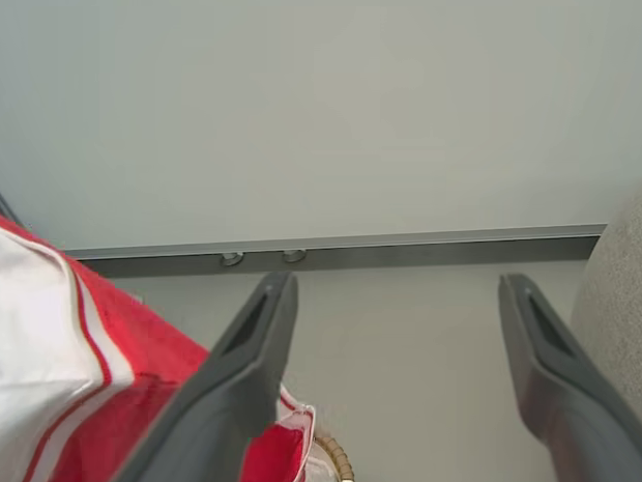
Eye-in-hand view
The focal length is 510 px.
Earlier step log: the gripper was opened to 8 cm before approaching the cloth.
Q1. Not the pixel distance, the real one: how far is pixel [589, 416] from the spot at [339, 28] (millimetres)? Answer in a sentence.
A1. The spot at [339, 28] lies at a distance from pixel [589, 416] of about 536 mm.

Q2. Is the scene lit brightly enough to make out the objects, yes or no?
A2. Yes

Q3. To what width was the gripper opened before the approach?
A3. 8 cm

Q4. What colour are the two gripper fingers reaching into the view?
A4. Dark grey

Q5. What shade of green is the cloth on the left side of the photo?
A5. It's red and white, not green

